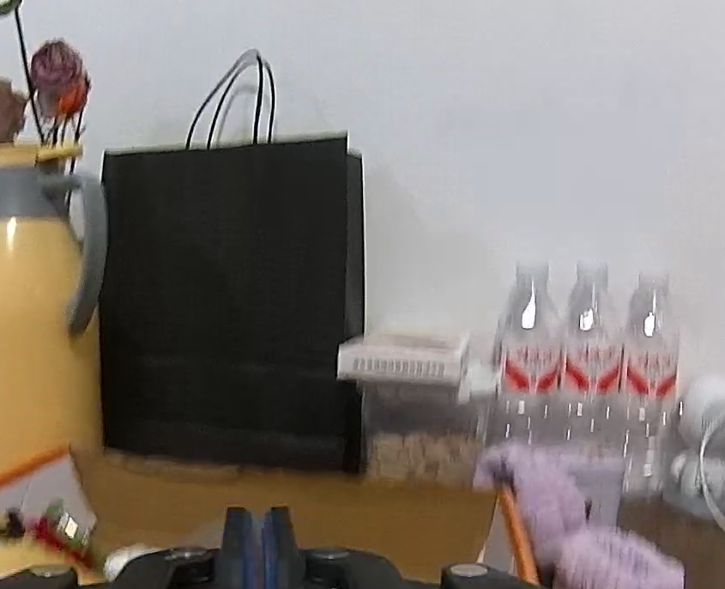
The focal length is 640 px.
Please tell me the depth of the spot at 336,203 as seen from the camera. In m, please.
Looks like 0.529 m.
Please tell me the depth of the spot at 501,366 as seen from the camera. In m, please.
Looks like 0.582 m.
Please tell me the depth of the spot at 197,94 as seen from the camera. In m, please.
Looks like 0.665 m.
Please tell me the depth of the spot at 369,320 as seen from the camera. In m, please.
Looks like 0.650 m.
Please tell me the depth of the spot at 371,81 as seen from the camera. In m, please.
Looks like 0.640 m.
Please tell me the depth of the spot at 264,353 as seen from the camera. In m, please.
Looks like 0.549 m.
